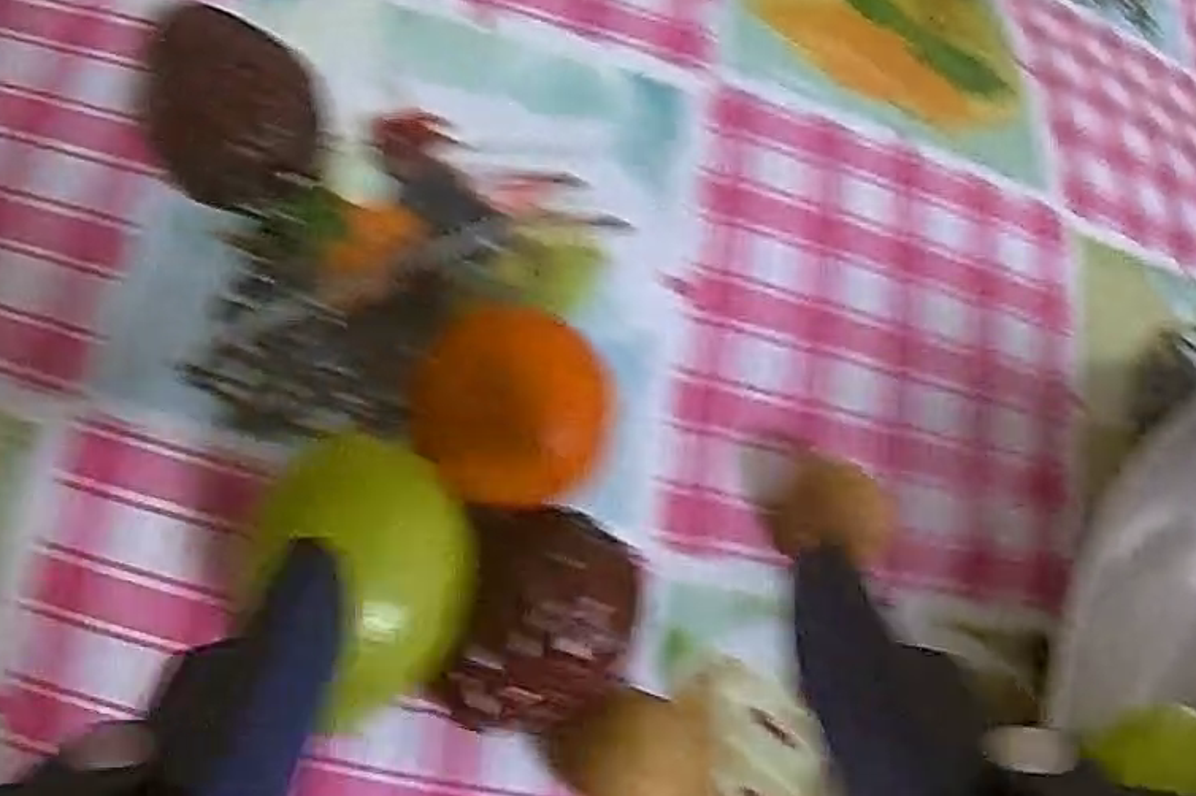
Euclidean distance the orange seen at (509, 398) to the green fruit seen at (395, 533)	3.3 centimetres
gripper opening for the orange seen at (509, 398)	3.6 centimetres
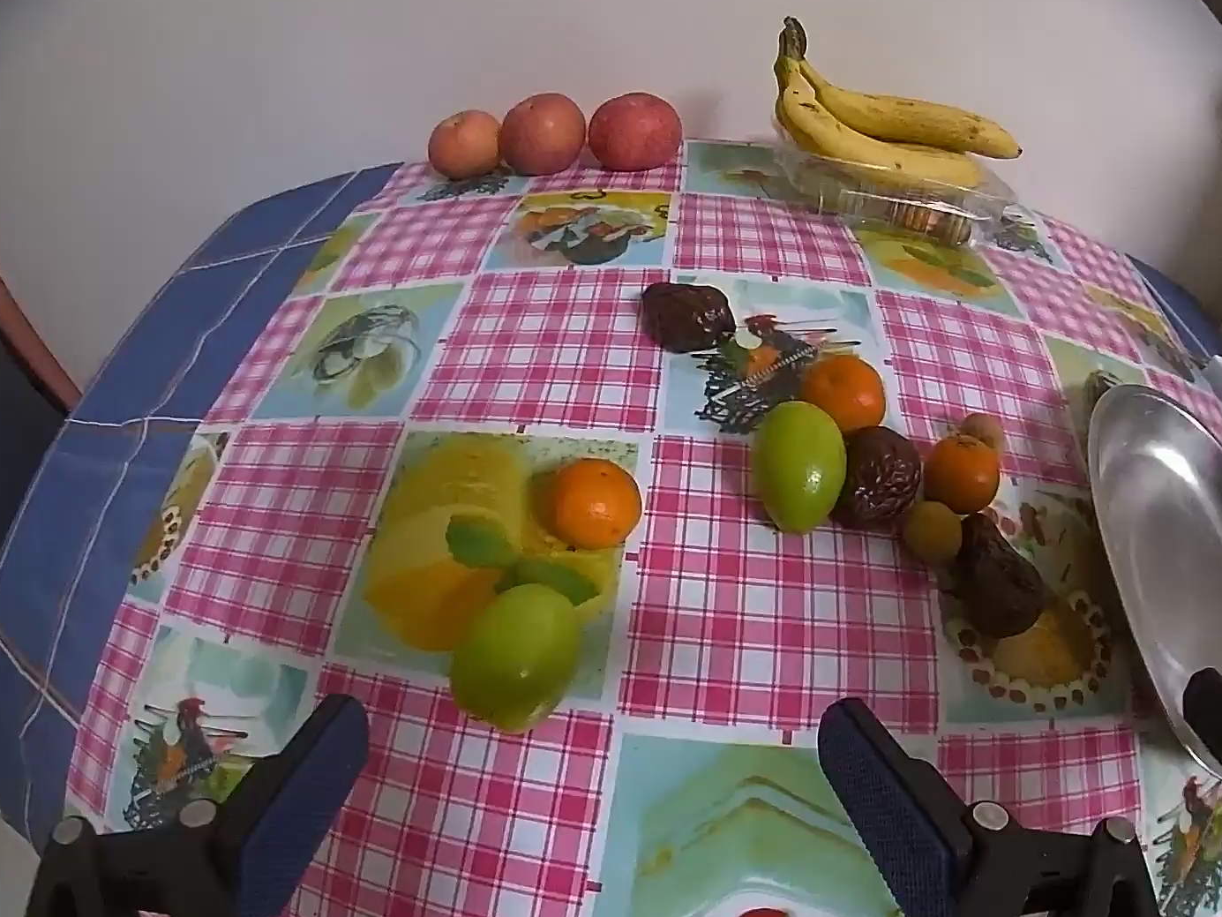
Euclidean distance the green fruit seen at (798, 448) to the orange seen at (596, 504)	7.8 centimetres
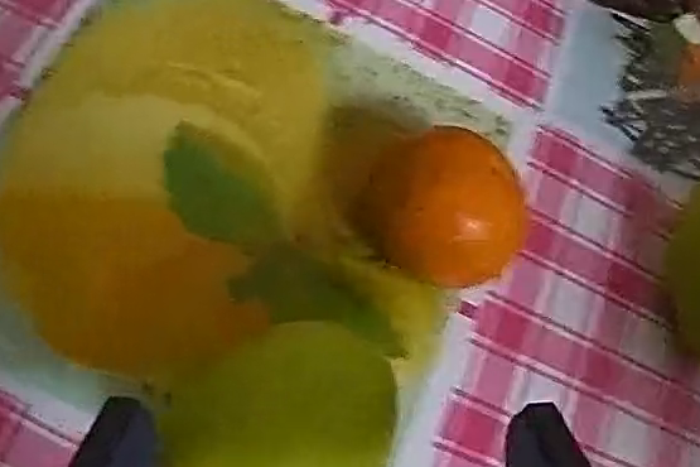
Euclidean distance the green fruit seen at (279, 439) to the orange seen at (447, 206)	6.0 centimetres
